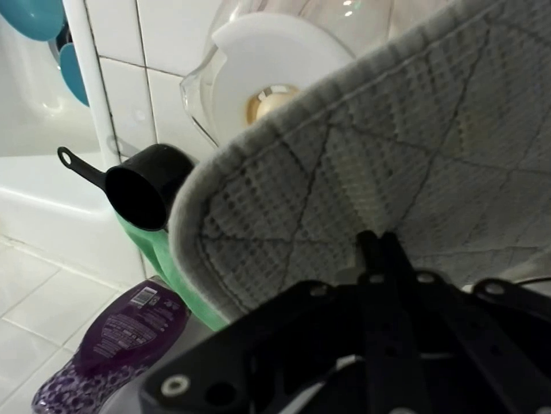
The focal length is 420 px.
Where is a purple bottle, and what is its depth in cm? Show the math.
Location: (129, 333)
Endpoints: (85, 333), (131, 379)
Apparent size = √((131 − 85)² + (379 − 333)²) = 65 px
Physical size ≈ 7.9 cm
Depth = focal length × physical size / apparent size = 420 × 7.9 / 65 = 51.0 cm
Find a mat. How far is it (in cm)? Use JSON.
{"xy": [394, 149], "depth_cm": 14.1}
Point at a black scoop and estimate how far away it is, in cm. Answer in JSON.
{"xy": [144, 186], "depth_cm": 44.0}
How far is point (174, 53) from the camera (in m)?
0.375
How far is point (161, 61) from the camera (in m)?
0.385
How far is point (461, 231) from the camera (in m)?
0.181
